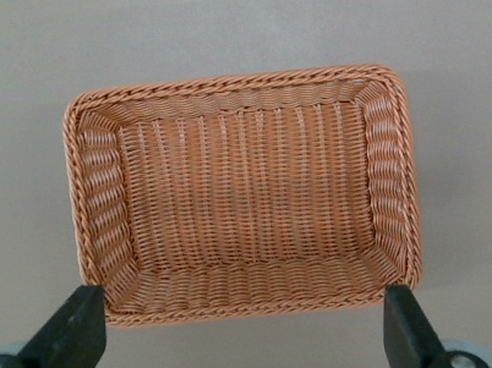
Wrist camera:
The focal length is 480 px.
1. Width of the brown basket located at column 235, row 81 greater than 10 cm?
Yep.
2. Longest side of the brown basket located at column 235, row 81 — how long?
Roughly 33.9 cm.
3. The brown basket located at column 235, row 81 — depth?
Roughly 46.5 cm.
